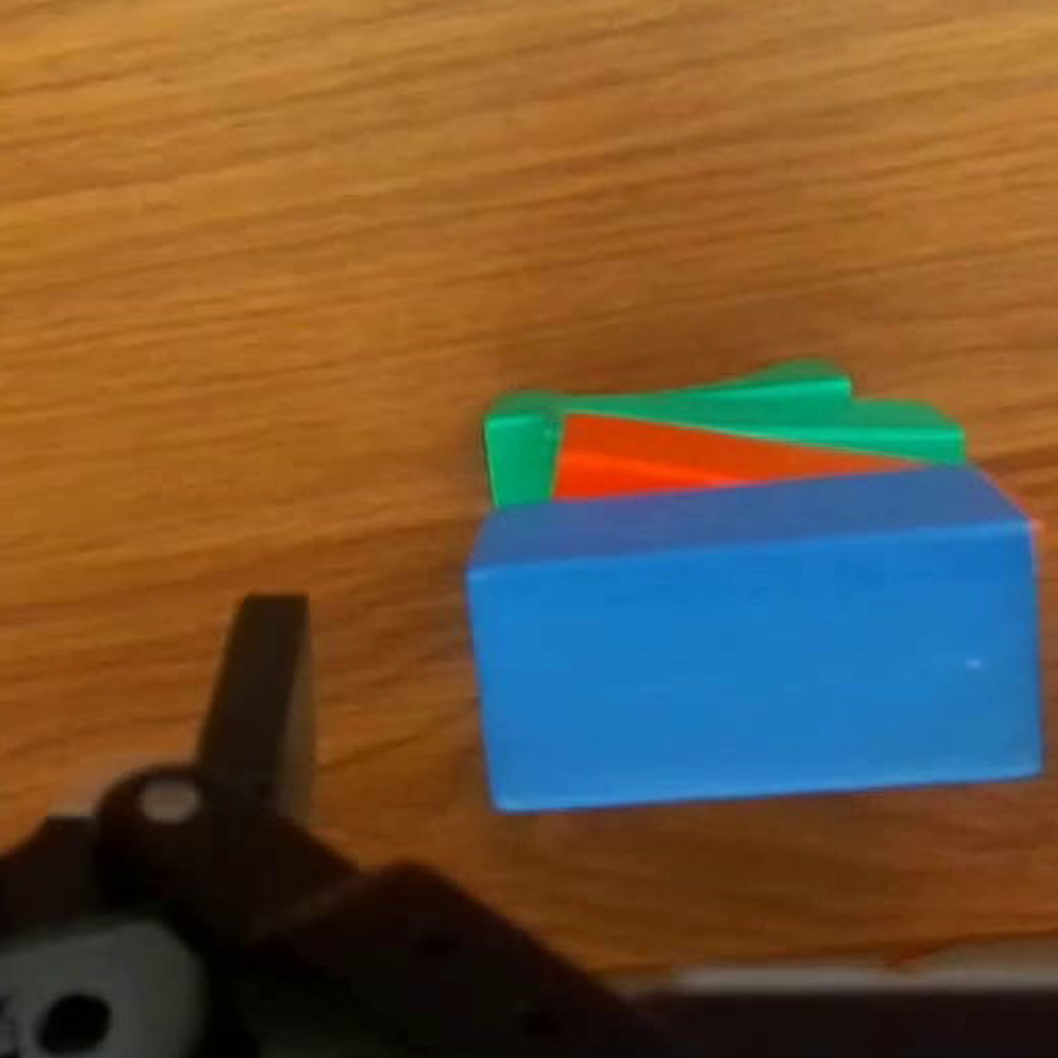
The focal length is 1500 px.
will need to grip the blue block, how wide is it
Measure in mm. 38mm.
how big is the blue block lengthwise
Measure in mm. 66mm.
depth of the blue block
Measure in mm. 179mm.
